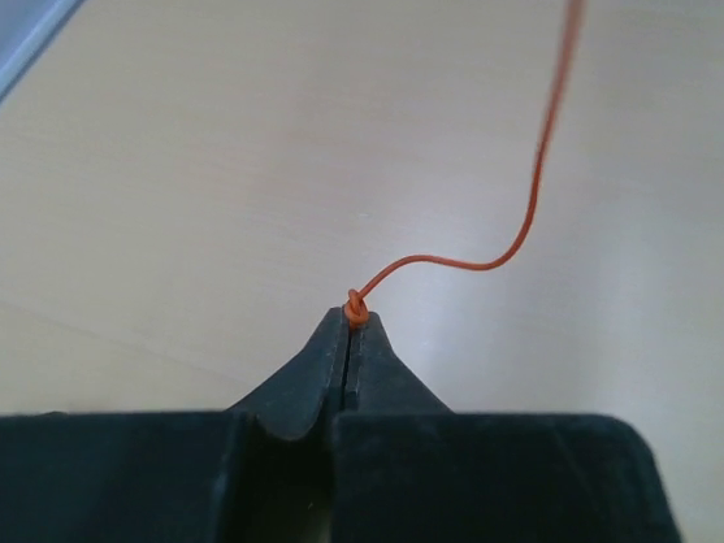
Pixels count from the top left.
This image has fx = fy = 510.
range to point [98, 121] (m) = 0.447
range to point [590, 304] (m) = 0.323
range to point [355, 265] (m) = 0.355
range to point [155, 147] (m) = 0.426
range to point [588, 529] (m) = 0.030
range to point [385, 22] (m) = 0.459
